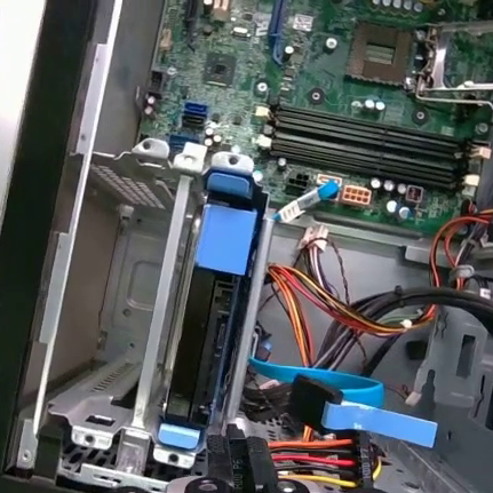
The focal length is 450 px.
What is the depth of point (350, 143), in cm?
31.7
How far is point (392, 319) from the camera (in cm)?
31.2
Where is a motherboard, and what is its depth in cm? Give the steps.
Pixel: (303, 86)
Endpoints: (152, 73), (491, 122)
Apparent size = √((491 - 152)² + (122 - 73)²) = 343 px
Actual size ≈ 24.2 cm
Depth = focal length · actual size / apparent size = 450 · 24.2 / 343 = 31.7 cm
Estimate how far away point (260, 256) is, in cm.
19.4
